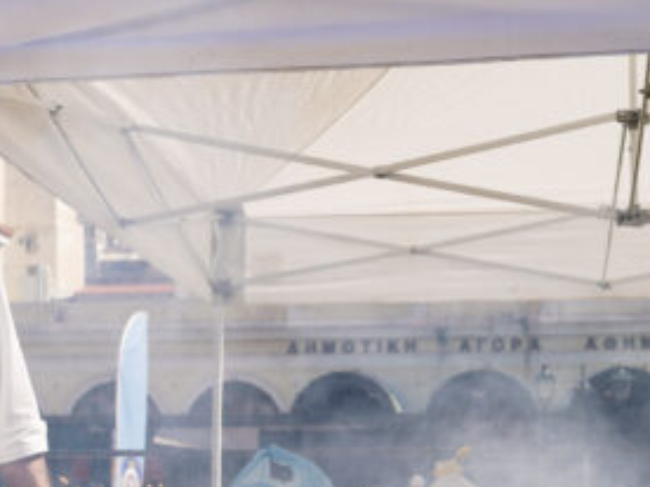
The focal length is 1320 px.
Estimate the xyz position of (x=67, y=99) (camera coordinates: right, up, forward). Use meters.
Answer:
(-0.78, 0.44, 3.97)

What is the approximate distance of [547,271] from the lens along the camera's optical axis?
6.72 meters

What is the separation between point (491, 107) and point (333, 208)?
1.24 metres

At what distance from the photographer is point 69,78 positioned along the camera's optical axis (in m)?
2.88

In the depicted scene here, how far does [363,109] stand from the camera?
17.0 feet

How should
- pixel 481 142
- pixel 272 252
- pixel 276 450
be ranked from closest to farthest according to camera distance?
1. pixel 276 450
2. pixel 481 142
3. pixel 272 252

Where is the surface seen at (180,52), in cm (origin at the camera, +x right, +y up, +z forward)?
(-31, 41, 287)

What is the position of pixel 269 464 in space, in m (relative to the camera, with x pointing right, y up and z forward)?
(-0.17, -0.68, 4.09)

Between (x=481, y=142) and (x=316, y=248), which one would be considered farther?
(x=316, y=248)

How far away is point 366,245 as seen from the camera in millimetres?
6394

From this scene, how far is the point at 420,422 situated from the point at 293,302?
77.2 feet

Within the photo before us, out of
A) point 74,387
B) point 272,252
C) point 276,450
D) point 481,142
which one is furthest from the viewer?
point 74,387

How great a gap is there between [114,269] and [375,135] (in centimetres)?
4468

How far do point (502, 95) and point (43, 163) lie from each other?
190 cm

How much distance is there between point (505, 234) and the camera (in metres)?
6.40

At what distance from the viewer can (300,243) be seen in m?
6.32

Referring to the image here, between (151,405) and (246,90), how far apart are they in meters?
26.5

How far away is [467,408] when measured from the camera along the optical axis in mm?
31068

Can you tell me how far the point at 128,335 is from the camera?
13.4 m

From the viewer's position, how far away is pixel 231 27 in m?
2.86

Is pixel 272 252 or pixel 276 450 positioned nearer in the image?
pixel 276 450

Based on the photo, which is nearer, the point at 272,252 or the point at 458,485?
the point at 458,485

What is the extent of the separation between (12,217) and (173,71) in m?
45.8
